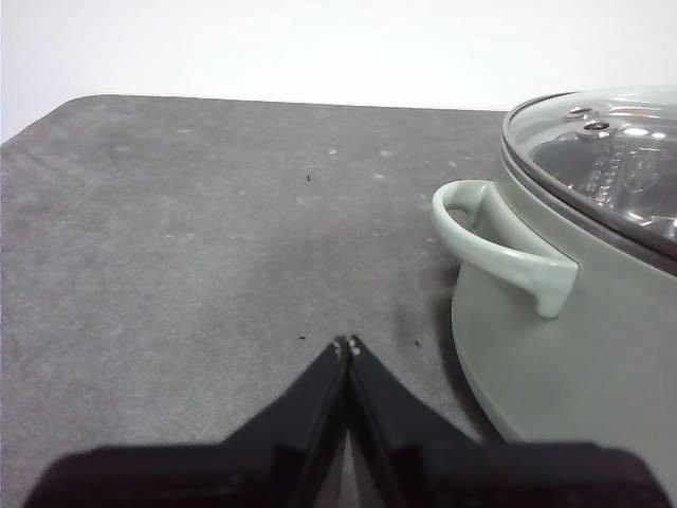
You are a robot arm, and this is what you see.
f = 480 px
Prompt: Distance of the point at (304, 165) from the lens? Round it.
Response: 54 centimetres

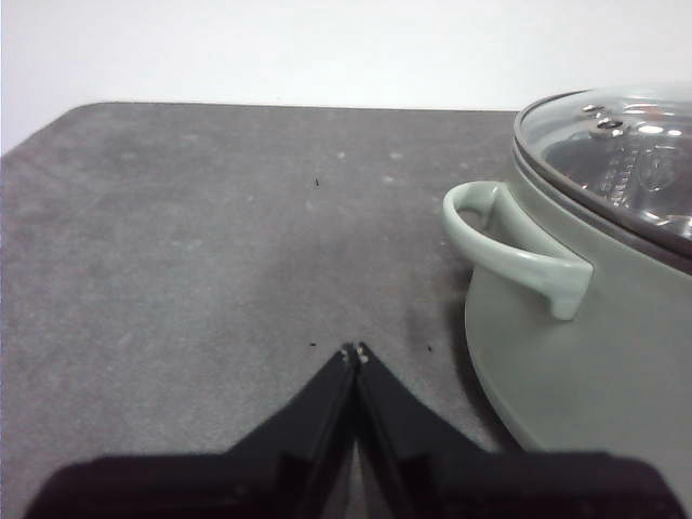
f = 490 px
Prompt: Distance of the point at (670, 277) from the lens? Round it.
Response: 15 centimetres

